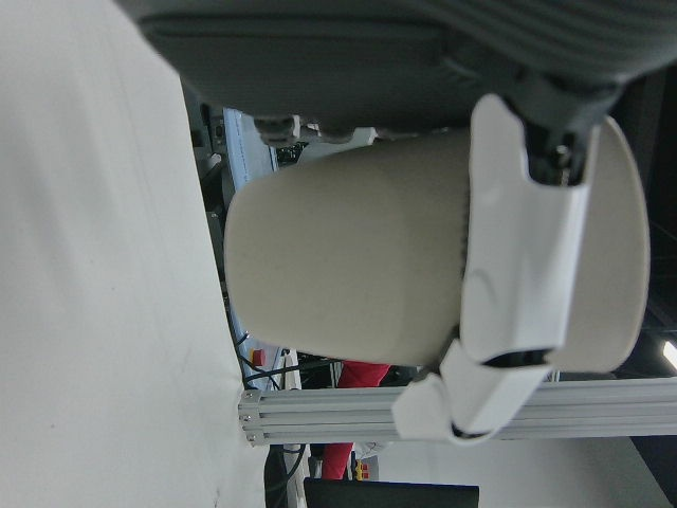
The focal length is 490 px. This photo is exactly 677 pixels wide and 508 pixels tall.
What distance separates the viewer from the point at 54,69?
0.29 metres

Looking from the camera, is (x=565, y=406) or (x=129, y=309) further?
(x=565, y=406)

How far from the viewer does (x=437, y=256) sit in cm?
10.6

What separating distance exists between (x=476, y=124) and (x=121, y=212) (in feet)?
1.09

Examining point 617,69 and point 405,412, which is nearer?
point 617,69

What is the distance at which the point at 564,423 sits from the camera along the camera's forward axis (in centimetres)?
55.2

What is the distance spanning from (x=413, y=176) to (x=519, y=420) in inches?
20.74

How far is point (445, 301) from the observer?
0.350 ft

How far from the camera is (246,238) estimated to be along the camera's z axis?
4.90 inches

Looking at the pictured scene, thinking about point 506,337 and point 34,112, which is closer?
point 506,337

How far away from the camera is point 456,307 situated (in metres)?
0.11

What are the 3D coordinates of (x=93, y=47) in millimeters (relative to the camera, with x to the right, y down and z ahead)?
(-169, -141, 335)

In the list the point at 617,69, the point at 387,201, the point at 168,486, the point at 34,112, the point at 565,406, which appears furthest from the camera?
the point at 565,406

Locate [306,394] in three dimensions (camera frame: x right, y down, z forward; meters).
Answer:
(-0.043, 0.178, 0.613)

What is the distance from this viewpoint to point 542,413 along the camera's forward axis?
55.2cm

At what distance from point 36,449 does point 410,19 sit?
293 mm

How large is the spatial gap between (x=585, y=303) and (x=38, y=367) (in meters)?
0.28

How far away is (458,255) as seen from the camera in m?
0.10

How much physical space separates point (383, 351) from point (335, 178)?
0.04m

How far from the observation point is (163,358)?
0.41 meters

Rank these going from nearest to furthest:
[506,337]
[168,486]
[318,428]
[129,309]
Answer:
[506,337] < [129,309] < [168,486] < [318,428]

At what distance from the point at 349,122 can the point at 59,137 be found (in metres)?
0.26

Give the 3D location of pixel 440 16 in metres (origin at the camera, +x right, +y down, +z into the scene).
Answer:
(0.013, -0.031, 0.065)
